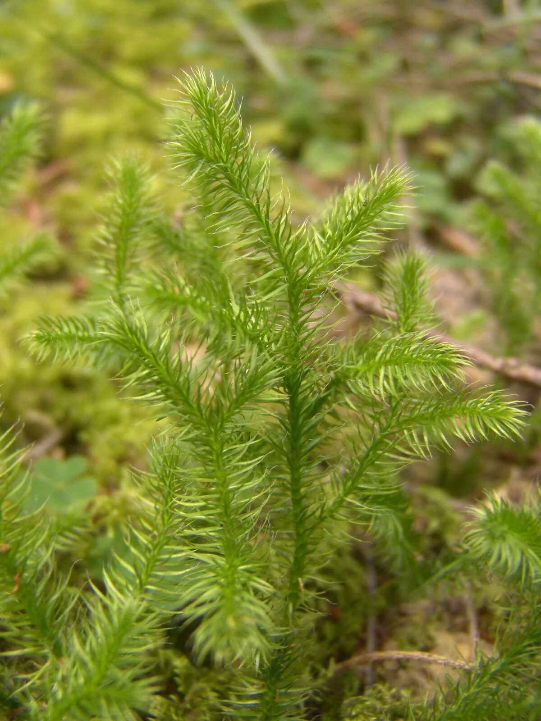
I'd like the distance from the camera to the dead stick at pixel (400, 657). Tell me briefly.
The dead stick at pixel (400, 657) sits about 139 mm away.
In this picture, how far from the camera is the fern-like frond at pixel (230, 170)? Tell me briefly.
Roughly 123 mm from the viewpoint.
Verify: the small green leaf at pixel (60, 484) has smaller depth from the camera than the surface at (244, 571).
no
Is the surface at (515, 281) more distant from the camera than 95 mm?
yes
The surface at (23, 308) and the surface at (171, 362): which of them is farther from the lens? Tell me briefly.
The surface at (23, 308) is further away.
